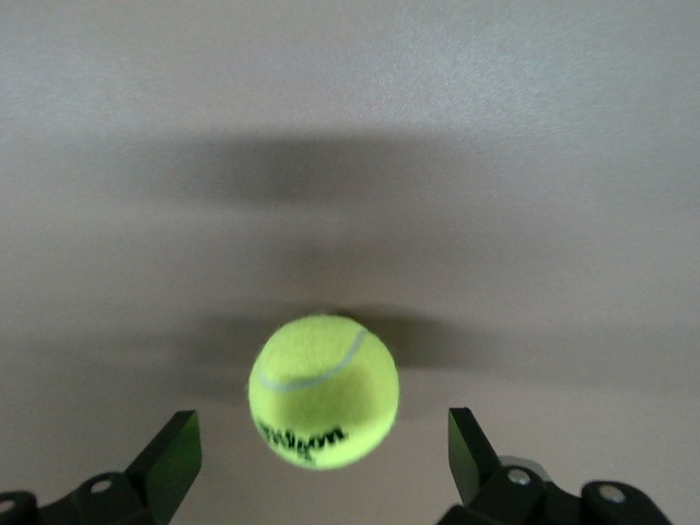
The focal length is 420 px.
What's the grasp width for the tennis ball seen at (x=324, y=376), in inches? 2.6 inches.
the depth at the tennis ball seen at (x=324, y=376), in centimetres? 17.1 centimetres.
